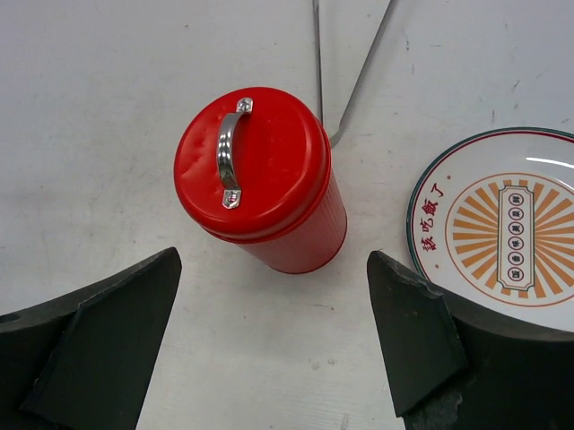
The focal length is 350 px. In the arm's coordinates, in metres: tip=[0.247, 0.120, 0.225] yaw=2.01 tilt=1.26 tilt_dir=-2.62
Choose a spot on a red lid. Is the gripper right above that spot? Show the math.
Red lid: pixel (282, 151)
Spot straight below the gripper: (338, 312)
Offset right in the picture: about -0.010 m
Offset up in the picture: about 0.081 m
Picture right, in the arm's axes = (cos(yaw), sin(yaw)) = (cos(2.01), sin(2.01)) = (-0.425, 0.905)
Picture up, in the arm's axes = (-sin(yaw), cos(yaw)) = (-0.905, -0.425)
Move = offset right * picture right + offset up * picture up = -0.010 * (-0.425, 0.905) + 0.081 * (-0.905, -0.425) = (-0.069, -0.043) m
Target = tip + move = (0.247, 0.120) + (-0.069, -0.043) = (0.178, 0.077) m
Distance to move = sqrt((-0.069)^2 + (-0.043)^2) = 0.081 m
Lined up (within 0.02 m)? 0.081 >= 0.02, so no
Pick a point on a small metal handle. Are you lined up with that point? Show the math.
Small metal handle: pixel (231, 194)
Spot straight below the gripper: (338, 312)
Offset right in the picture: about -0.041 m
Offset up in the picture: about 0.054 m
Picture right, in the arm's axes = (cos(yaw), sin(yaw)) = (cos(2.01), sin(2.01)) = (-0.425, 0.905)
Picture up, in the arm's axes = (-sin(yaw), cos(yaw)) = (-0.905, -0.425)
Move = offset right * picture right + offset up * picture up = -0.041 * (-0.425, 0.905) + 0.054 * (-0.905, -0.425) = (-0.031, -0.060) m
Target = tip + move = (0.247, 0.120) + (-0.031, -0.060) = (0.216, 0.060) m
Distance to move = sqrt((-0.031)^2 + (-0.060)^2) = 0.068 m
Lined up (within 0.02 m)? 0.068 >= 0.02, so no
